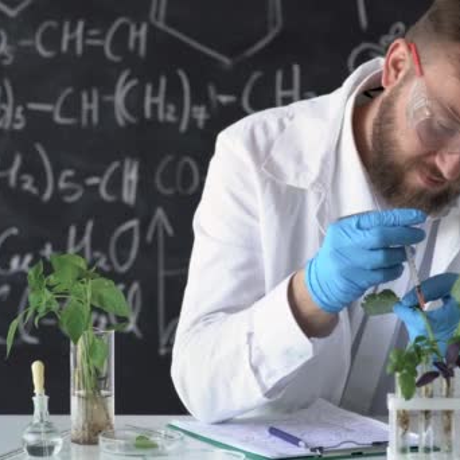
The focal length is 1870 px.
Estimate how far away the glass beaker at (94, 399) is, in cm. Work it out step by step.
Opposite edges: (94, 331), (93, 445)
Actual span ≈ 12.6 cm
Apparent span = sqrt((94 - 93)^2 + (445 - 331)^2) = 114 px
Distance from the camera = focal length * actual span / apparent span = 1870 * 12.6 / 114 = 206.7 cm
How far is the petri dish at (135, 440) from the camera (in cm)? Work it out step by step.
Opposite edges: (99, 440), (181, 444)
Actual span ≈ 9.1 cm
Apparent span = sqrt((181 - 99)^2 + (444 - 440)^2) = 82 px
Distance from the camera = focal length * actual span / apparent span = 1870 * 9.1 / 82 = 207.5 cm
